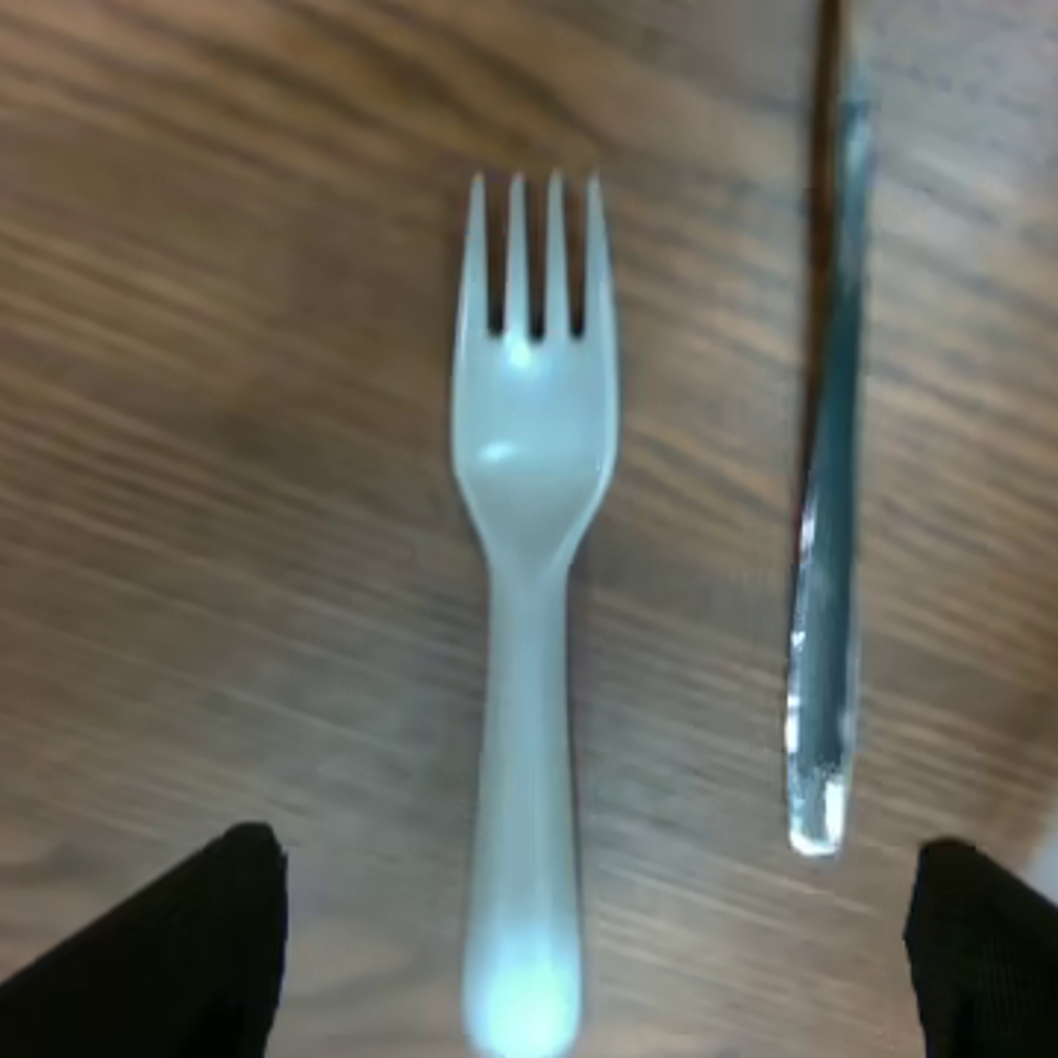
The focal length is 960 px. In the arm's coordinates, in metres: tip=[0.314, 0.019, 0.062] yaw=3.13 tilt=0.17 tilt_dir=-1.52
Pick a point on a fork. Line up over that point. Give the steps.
Fork: pixel (536, 383)
Going straight down, the gripper lands at: (603, 616)
Gap right in the picture ≈ -0.011 m
Gap up in the picture ≈ 0.040 m
Picture right, in the arm's axes = (cos(yaw), sin(yaw)) = (cos(3.13), sin(3.13)) = (-1.000, 0.012)
Picture up, in the arm's axes = (-sin(yaw), cos(yaw)) = (-0.012, -1.000)
Move = gap right * picture right + gap up * picture up = -0.011 * (-1.000, 0.012) + 0.040 * (-0.012, -1.000) = (0.011, -0.040) m
Target = tip + move = (0.314, 0.019) + (0.011, -0.040) = (0.325, -0.021) m
Distance to move = sqrt(0.011^2 + (-0.040)^2) = 0.041 m
Lined up to begin with (within 0.02 m)? 0.041 >= 0.02, so no
